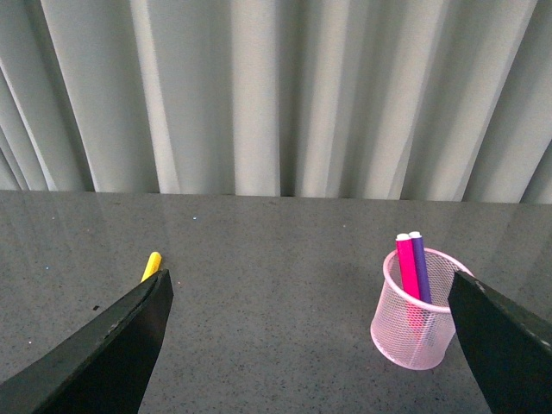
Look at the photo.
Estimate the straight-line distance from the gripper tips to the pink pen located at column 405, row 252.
About 256 millimeters from the pink pen located at column 405, row 252.
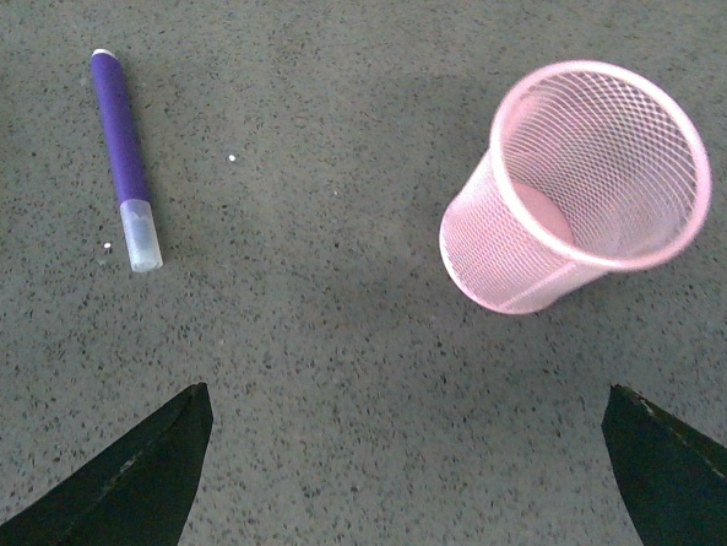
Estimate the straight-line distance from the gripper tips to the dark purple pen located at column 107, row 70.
About 271 millimeters from the dark purple pen located at column 107, row 70.
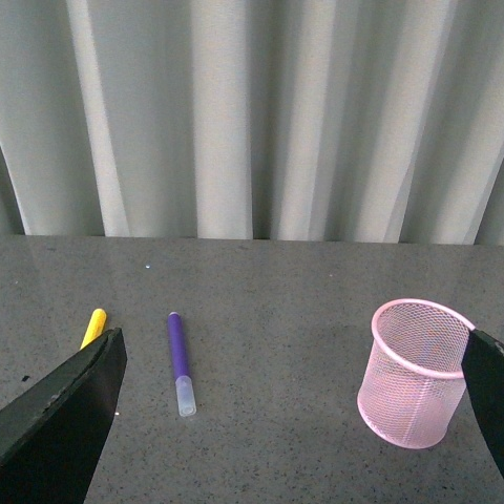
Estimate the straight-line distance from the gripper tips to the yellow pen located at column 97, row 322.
About 407 millimeters from the yellow pen located at column 97, row 322.
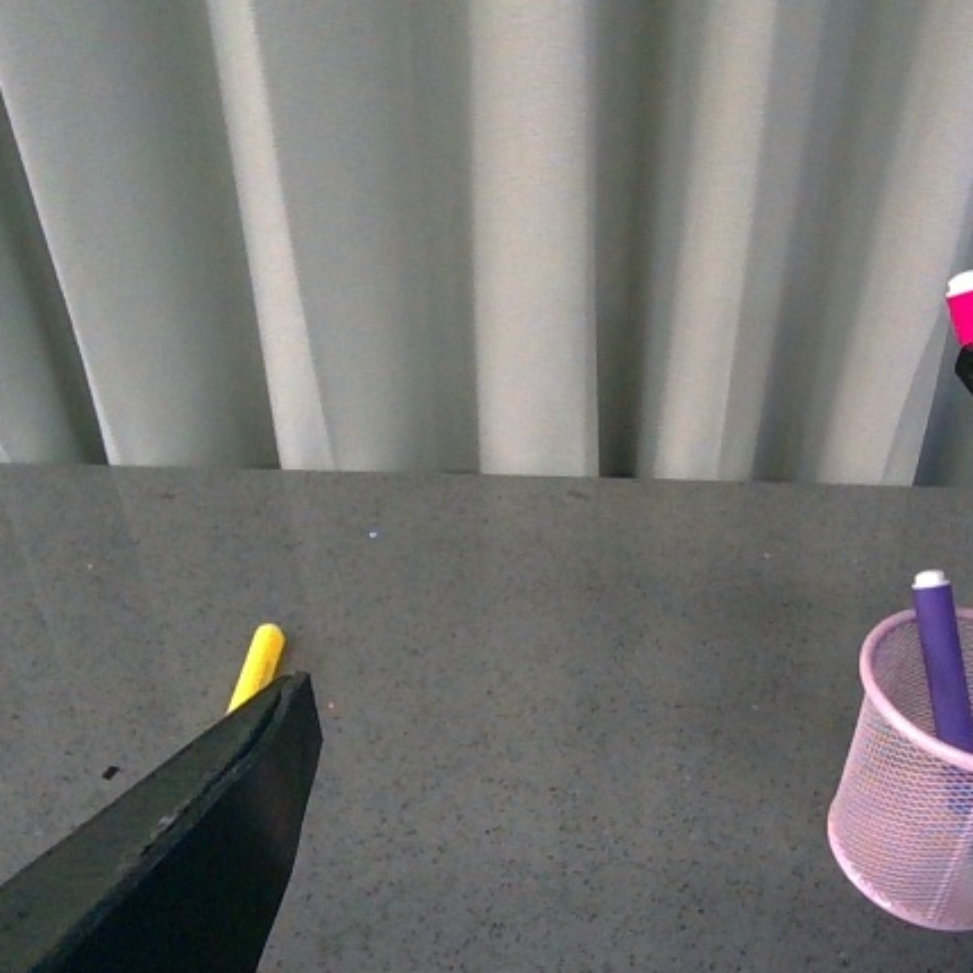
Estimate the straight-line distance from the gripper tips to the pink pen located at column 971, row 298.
About 230 millimeters from the pink pen located at column 971, row 298.
